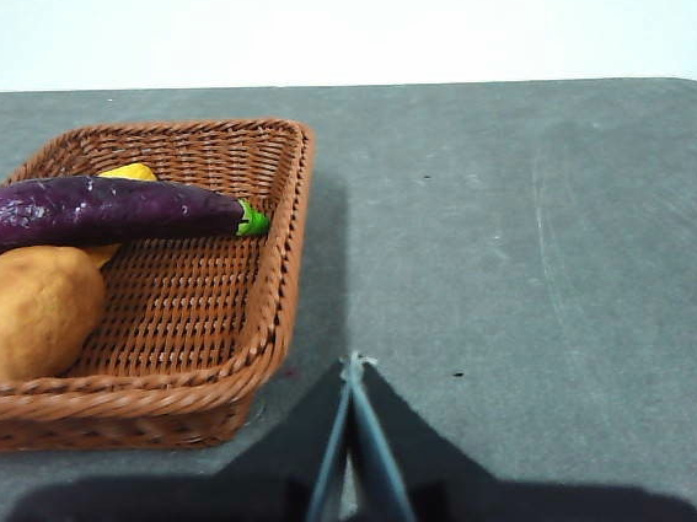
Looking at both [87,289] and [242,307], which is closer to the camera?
[87,289]

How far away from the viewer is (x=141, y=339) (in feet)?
0.993

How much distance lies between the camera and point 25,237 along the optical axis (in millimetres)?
281

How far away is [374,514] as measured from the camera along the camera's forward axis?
9.6 centimetres

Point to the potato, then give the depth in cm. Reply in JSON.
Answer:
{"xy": [22, 315], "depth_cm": 24.5}

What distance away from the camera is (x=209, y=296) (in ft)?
1.092

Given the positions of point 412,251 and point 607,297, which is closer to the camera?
point 607,297

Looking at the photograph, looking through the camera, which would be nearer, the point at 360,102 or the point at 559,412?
the point at 559,412

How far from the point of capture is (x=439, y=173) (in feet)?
1.601

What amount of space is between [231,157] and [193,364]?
0.198 m

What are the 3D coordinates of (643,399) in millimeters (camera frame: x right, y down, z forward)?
(145, 68, 271)

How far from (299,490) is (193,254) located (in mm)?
321

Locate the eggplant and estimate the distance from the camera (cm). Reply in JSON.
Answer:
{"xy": [108, 211], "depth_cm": 30.1}

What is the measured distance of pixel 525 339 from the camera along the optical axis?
308 mm

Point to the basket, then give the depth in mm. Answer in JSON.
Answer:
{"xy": [277, 317], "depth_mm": 236}

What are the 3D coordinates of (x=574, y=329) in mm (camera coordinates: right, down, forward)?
(129, 39, 314)

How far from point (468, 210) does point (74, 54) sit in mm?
550

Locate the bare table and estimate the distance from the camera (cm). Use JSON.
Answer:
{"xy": [545, 268], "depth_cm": 36.4}

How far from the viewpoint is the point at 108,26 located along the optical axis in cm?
67.5

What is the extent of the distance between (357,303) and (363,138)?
0.270 meters

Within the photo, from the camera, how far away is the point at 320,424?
0.309 ft
